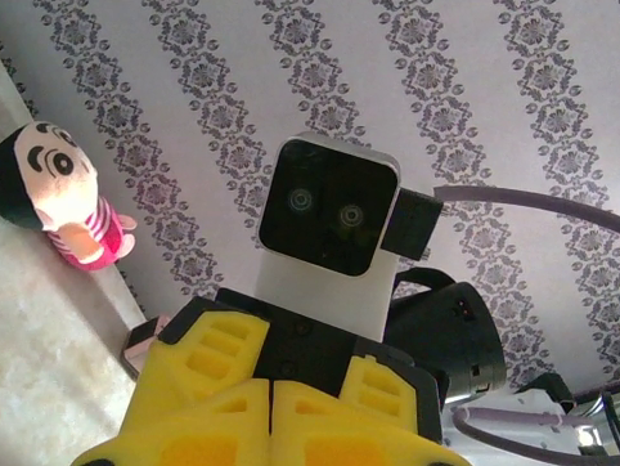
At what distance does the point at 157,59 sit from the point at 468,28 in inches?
15.78

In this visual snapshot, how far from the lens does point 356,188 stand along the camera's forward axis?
0.555ft

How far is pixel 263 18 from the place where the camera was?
2.084 feet

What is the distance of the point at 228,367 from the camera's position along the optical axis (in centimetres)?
12.6

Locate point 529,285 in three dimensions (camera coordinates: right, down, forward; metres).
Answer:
(0.314, 0.075, 0.757)

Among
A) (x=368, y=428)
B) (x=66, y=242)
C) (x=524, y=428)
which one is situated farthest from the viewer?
(x=66, y=242)

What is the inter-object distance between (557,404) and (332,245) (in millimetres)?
335

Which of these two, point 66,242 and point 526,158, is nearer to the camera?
point 66,242

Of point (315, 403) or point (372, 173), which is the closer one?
point (315, 403)

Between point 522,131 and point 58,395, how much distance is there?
0.634 meters

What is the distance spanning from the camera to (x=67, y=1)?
0.623 metres

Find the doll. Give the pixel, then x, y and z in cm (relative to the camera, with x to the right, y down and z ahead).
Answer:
(54, 197), at (-23.6, -3.3, 44.7)

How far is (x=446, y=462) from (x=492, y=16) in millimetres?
682

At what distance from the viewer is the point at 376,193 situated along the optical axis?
169 millimetres

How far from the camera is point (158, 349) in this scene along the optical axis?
0.405 feet

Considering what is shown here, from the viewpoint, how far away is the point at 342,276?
175 mm

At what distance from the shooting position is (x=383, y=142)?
2.259 feet

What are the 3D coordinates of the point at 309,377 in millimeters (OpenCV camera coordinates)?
(0, 48, 171)
